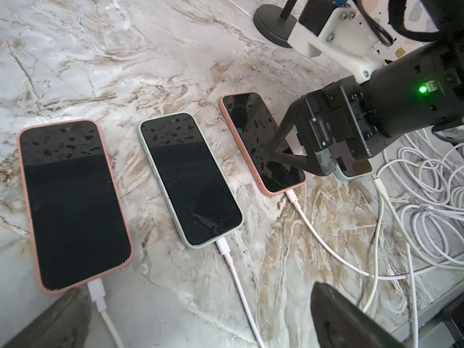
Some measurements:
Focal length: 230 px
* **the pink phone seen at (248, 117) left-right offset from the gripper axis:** 0.068 m right
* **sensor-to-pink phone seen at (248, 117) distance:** 0.320 m
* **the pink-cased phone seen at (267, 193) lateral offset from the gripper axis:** 0.081 m right
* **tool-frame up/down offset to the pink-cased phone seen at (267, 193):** 0.066 m down
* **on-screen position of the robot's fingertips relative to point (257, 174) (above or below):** below
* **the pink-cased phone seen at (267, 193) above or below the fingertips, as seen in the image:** above
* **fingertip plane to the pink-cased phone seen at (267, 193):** 0.174 m
